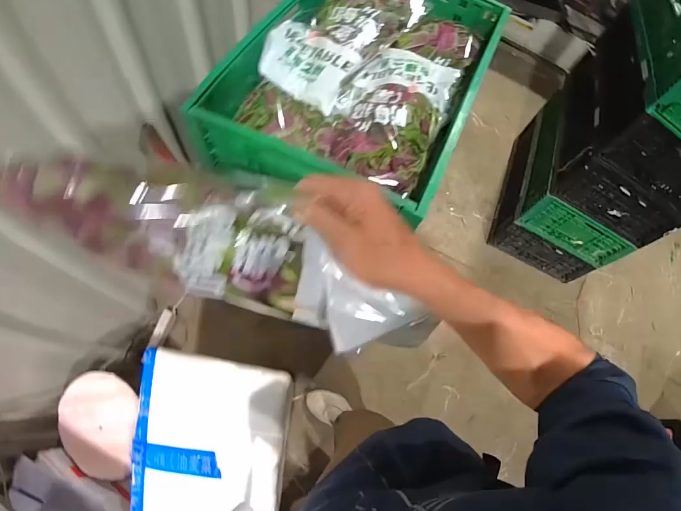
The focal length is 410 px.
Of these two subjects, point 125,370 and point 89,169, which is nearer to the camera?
point 89,169

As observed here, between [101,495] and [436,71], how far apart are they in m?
1.234

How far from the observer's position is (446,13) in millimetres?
799

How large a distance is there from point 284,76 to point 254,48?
75 mm

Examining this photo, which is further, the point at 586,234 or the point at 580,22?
the point at 580,22

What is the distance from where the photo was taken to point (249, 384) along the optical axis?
75.7 centimetres

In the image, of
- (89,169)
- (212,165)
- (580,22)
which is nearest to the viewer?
(89,169)

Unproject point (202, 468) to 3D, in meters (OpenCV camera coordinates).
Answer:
(-0.278, 0.409, 0.685)

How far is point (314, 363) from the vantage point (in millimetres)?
1391

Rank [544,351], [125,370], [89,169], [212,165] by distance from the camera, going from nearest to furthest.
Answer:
[89,169] < [544,351] < [212,165] < [125,370]

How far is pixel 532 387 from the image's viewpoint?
310mm

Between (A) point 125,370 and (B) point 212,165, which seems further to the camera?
(A) point 125,370

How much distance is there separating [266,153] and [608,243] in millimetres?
1179

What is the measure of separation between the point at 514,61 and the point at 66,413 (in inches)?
96.68

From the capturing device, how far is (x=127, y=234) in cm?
27.9

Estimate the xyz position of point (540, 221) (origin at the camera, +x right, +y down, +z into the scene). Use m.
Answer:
(0.677, -0.124, 1.261)

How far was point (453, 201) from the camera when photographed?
1603mm

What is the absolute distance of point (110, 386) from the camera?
0.868 metres

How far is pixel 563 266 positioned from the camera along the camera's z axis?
144.6cm

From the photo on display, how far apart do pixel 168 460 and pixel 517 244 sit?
1362 millimetres

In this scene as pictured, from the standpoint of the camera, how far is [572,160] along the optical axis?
985 millimetres

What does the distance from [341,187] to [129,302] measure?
4.323 ft

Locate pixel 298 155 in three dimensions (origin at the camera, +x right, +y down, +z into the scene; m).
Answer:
(-0.060, -0.142, 0.566)
